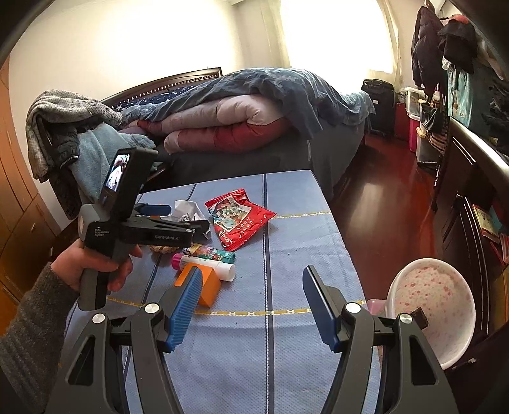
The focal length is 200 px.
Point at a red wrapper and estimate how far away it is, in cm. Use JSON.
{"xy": [237, 219], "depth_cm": 30.4}
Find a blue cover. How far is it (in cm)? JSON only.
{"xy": [253, 354], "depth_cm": 15.5}
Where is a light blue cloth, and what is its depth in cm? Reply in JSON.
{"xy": [99, 144], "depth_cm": 54.0}
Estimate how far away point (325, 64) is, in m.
1.979
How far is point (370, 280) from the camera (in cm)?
68.9
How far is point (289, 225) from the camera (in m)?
0.288
